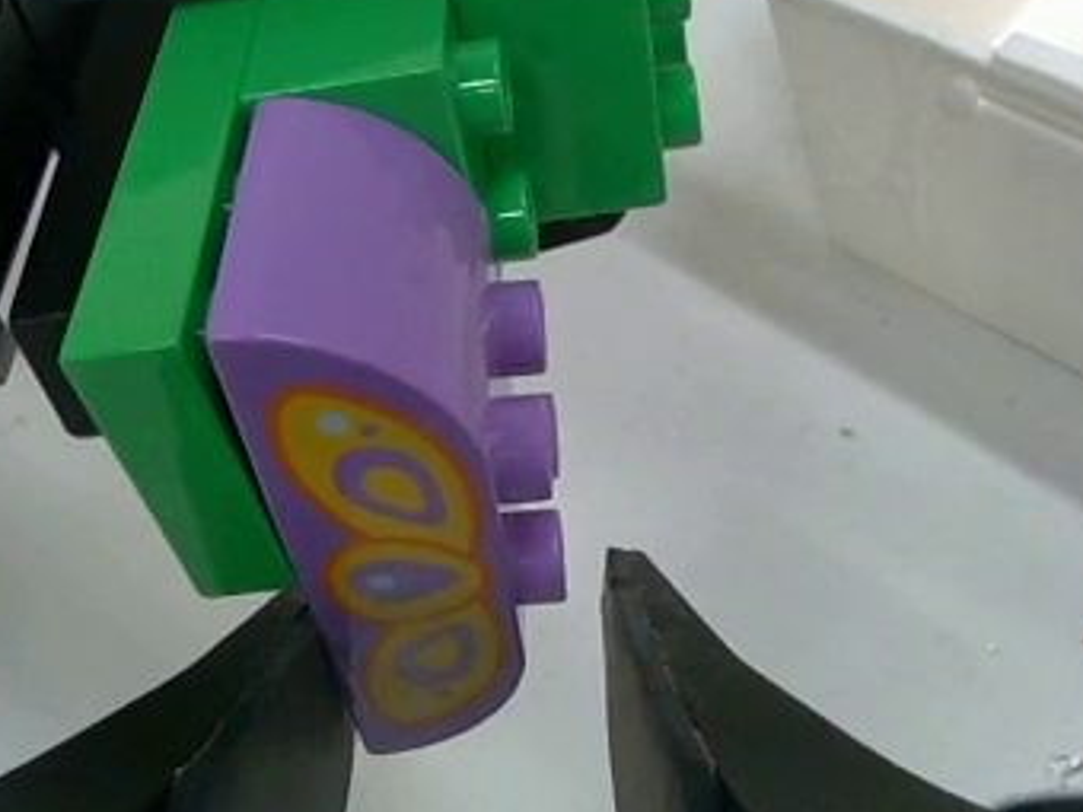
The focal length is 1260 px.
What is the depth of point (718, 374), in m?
0.309
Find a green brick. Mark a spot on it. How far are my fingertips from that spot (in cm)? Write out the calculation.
Where the fingertips would meet: at (480, 583), depth: about 14.9 cm
Green brick: at (132, 355), depth: about 9.5 cm
Ahead = object depth - fingertip depth = 9.5 - 14.9 = -5.4 cm
Right of the fingertips: about -2.5 cm
Down from the fingertips: about -2.4 cm
Distance = sqrt(ahead^2 + right^2 + down^2) = sqrt((-5.4)^2 + (-2.5)^2 + (-2.4)^2) = 6.4 cm
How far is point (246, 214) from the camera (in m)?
0.103
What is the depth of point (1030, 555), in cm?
26.7
